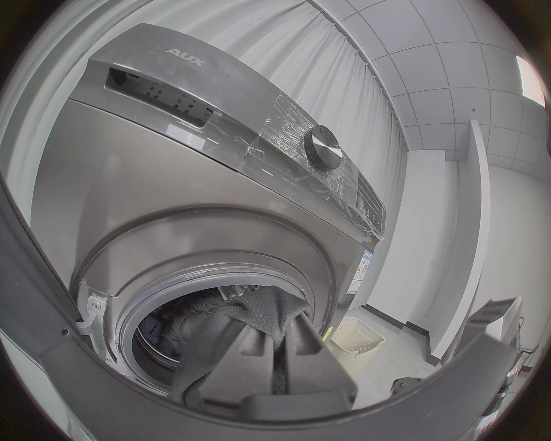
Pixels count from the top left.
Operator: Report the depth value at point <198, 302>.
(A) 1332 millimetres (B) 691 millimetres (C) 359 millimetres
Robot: (C) 359 millimetres
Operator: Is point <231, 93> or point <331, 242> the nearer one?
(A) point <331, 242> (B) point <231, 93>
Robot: (B) point <231, 93>
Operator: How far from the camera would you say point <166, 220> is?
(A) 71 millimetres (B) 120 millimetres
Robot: (B) 120 millimetres
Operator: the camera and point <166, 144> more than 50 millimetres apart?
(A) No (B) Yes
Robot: (B) Yes
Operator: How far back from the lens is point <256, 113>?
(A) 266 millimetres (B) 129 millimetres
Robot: (B) 129 millimetres
